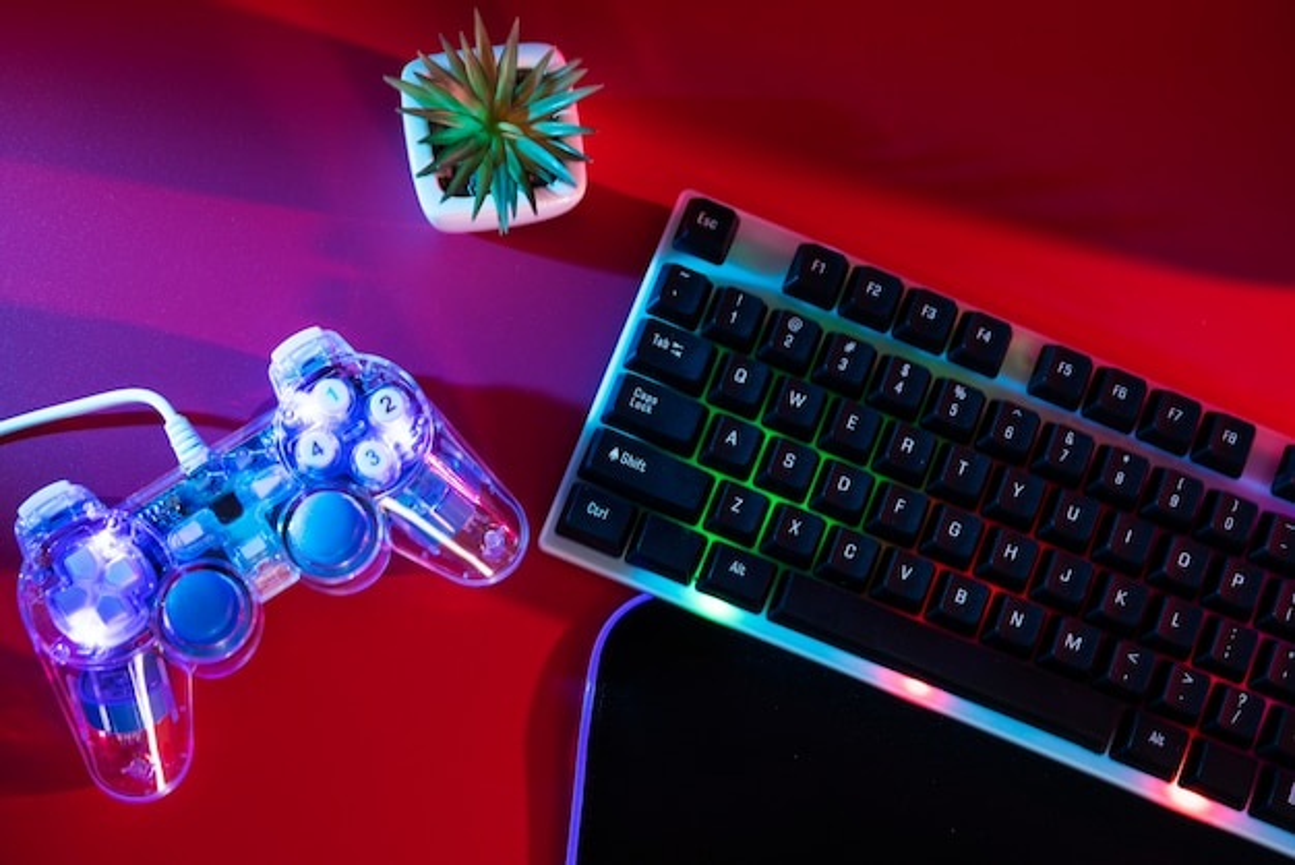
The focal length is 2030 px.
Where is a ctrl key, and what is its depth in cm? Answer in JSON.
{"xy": [596, 518], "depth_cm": 65.0}
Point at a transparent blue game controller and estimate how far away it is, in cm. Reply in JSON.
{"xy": [247, 551], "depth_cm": 63.9}
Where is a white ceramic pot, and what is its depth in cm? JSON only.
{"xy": [489, 212], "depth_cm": 65.8}
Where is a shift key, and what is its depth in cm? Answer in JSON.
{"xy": [646, 474], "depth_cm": 65.1}
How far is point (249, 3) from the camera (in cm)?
67.6
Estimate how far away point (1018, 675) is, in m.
0.66
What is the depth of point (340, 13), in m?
0.68
